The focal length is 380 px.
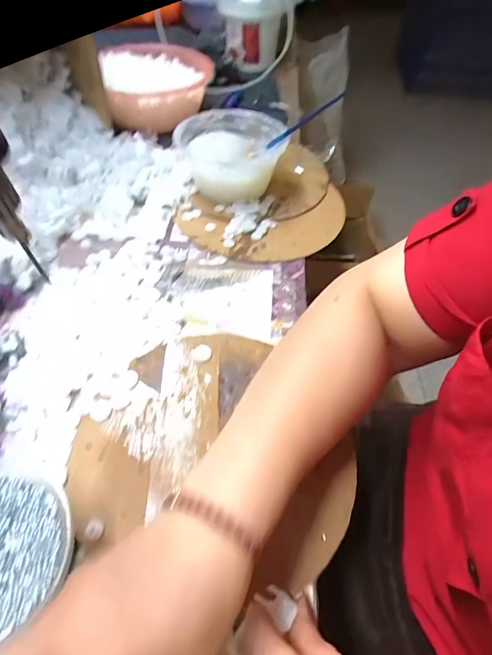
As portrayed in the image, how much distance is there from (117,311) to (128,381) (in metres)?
0.090

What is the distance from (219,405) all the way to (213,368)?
3.9cm

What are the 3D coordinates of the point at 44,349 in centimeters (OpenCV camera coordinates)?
(-19.7, 2.1, 36.7)

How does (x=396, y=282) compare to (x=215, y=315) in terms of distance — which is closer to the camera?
(x=396, y=282)

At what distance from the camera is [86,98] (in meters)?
0.541

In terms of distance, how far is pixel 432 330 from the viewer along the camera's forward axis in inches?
9.63

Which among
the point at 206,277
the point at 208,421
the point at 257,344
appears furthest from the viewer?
the point at 206,277

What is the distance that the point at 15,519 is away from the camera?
239 millimetres

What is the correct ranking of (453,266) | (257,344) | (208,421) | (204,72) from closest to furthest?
(453,266) < (208,421) < (257,344) < (204,72)

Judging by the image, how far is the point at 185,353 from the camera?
370mm

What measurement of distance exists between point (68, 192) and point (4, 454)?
328 millimetres

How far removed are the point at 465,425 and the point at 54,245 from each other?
1.499 feet

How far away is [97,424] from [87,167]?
1.150 feet

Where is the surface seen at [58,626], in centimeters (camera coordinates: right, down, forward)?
(-7.5, 12.0, 15.1)

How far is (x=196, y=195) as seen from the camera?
0.516 m

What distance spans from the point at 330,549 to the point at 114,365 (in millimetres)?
240

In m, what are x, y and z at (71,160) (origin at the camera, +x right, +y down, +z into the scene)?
(-0.233, -0.223, 0.503)

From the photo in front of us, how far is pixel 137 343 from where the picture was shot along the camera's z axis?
375 mm

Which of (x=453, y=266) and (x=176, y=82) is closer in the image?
(x=453, y=266)

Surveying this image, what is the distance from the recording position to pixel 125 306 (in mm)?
403

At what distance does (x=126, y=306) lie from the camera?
15.88 inches

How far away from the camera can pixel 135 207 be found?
51.0 centimetres

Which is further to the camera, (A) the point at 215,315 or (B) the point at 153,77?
(B) the point at 153,77
